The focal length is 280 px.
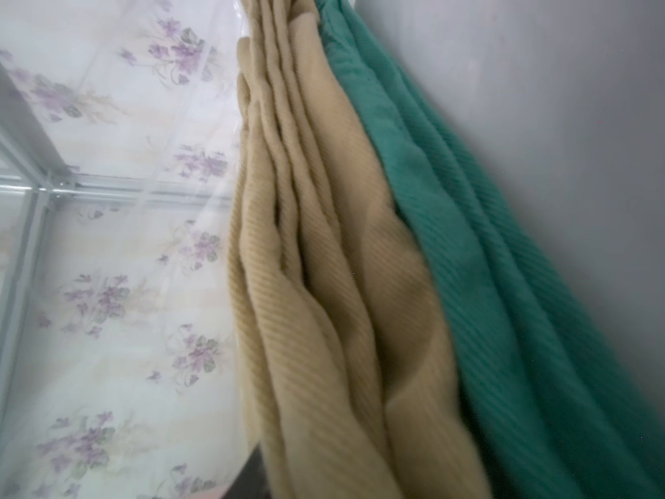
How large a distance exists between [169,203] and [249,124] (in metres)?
0.616

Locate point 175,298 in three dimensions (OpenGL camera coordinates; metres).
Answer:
(-0.322, -0.094, -0.588)

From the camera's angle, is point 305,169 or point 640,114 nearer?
point 640,114

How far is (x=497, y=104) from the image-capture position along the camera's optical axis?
78 millimetres

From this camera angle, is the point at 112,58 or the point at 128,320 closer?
the point at 112,58

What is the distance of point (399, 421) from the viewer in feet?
0.202

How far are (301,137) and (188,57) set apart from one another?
0.394 meters

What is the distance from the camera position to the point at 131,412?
1.675 ft

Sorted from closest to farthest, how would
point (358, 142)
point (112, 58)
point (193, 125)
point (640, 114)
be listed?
point (640, 114) → point (358, 142) → point (112, 58) → point (193, 125)

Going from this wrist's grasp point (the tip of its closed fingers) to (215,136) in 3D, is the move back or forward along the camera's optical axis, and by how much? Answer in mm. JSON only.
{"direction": "forward", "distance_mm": 417}

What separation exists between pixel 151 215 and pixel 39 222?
0.169 m

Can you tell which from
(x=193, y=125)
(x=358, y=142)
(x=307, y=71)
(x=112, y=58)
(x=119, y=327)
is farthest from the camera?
(x=119, y=327)

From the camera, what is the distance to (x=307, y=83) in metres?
0.109

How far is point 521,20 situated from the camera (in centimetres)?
7.1

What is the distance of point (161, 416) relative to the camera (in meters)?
0.523

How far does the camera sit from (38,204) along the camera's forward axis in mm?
527

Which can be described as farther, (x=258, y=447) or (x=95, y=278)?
(x=95, y=278)

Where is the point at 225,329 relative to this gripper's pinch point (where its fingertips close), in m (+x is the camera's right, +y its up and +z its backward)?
(-0.230, -0.108, -0.508)

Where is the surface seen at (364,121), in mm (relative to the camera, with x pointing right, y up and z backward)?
(11, 41, -96)

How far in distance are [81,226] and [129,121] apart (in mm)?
243

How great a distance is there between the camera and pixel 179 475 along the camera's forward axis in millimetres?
508

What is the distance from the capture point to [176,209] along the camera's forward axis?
0.639m

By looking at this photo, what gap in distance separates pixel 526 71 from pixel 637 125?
0.094 feet

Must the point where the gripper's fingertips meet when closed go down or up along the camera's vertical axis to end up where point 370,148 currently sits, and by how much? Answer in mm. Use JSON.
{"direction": "up", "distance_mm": 81}

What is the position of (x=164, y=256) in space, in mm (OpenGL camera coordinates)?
(-354, -13, -603)

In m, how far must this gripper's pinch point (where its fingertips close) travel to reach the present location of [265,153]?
0.085
